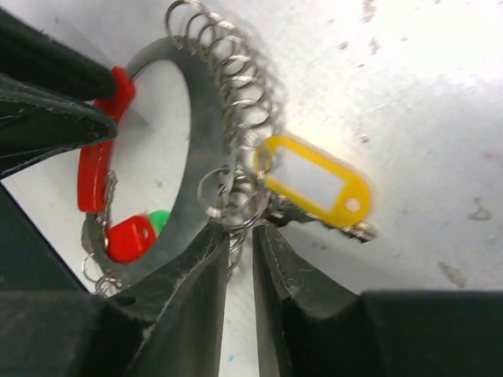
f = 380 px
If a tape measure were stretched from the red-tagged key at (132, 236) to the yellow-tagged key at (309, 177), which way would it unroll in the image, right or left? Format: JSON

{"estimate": "right"}

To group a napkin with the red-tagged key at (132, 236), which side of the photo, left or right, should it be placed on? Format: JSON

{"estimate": "left"}

